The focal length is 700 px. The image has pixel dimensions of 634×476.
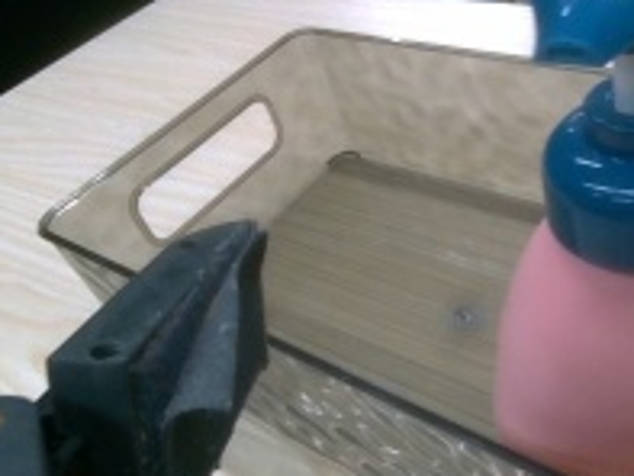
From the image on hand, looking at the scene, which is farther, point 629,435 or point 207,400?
point 629,435

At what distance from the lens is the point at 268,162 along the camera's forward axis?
354 millimetres

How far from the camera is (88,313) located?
0.36 m

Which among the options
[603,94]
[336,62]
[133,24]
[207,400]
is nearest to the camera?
[207,400]

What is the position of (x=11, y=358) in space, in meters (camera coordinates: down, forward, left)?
(0.055, 0.355, 0.137)

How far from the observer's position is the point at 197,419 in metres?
0.08

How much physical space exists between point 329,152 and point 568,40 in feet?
0.97

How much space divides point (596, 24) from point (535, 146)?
0.21 metres

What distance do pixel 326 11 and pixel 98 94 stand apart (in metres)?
0.18

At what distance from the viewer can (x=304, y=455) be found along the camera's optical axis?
0.857ft

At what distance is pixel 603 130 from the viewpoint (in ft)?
0.39

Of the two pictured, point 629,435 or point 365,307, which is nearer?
point 629,435

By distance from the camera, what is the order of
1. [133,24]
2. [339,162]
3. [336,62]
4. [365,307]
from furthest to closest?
[133,24], [339,162], [336,62], [365,307]

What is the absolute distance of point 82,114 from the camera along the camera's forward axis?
0.53 metres

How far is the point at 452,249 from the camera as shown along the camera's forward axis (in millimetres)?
310

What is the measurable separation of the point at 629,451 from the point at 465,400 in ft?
0.39

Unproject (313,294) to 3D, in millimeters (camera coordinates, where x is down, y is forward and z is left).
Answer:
(25, 319, 0)

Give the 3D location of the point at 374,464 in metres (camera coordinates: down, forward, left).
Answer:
(0.071, 0.222, -0.019)

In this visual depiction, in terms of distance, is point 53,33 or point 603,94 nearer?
point 603,94

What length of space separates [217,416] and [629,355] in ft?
0.28

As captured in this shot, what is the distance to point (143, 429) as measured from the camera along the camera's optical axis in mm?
71

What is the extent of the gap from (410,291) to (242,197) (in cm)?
9.8

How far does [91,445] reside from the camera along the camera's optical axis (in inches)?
2.80
